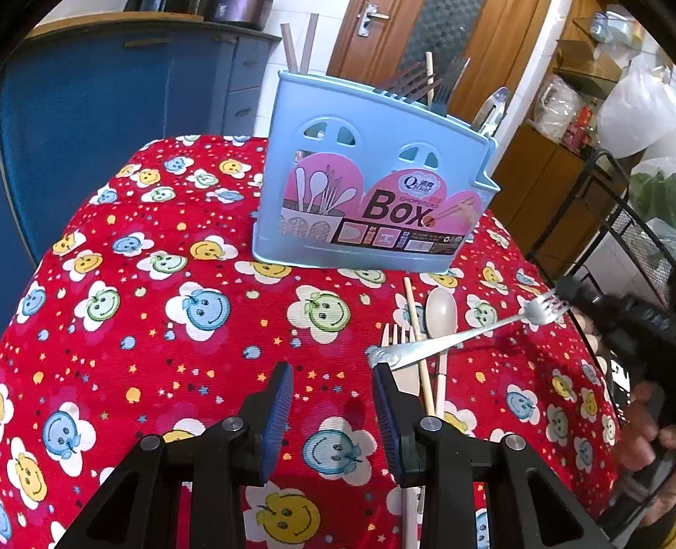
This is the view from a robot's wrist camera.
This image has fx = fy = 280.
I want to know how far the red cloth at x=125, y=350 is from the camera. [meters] About 0.123 m.
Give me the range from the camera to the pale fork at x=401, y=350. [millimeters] About 168 mm.
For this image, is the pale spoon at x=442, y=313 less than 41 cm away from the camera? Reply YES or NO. YES.
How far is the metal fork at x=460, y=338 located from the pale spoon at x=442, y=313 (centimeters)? Approximately 3.2 cm.
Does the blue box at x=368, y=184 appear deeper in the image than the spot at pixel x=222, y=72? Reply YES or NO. NO.
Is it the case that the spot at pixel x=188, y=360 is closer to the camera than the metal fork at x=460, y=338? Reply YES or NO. YES.
